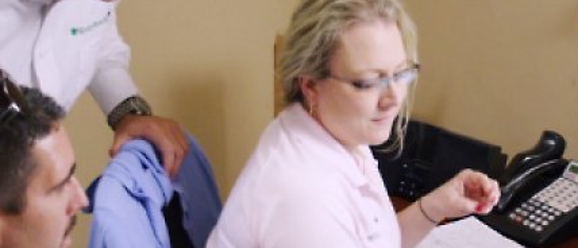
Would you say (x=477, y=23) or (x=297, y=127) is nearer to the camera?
(x=297, y=127)

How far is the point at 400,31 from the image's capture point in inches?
63.7

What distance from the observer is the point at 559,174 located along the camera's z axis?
2148 millimetres

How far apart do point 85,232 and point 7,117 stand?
65.1 inches

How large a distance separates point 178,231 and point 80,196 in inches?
19.6

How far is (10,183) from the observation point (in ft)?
3.78

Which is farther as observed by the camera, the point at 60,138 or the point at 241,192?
the point at 241,192

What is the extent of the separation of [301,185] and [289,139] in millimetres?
106

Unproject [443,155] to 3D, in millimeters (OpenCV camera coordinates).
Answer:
(353, 72, 2283)

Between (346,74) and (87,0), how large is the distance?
1.76ft

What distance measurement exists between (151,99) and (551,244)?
1.18 m

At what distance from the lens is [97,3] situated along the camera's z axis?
185 centimetres

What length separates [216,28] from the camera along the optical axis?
2.77m

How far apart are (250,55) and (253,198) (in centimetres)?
139

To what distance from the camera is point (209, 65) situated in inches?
110

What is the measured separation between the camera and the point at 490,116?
2.40m

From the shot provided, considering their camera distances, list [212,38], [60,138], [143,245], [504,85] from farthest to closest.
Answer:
[212,38]
[504,85]
[143,245]
[60,138]

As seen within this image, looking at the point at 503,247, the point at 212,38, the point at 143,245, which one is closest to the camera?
the point at 143,245

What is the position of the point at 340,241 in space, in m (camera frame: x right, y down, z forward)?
(0.08, 0.18, 1.47)

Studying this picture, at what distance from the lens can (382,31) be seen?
5.21 feet

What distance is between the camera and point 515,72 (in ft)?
7.54

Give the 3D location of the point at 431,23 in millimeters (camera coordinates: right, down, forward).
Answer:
(354, -250, 2470)
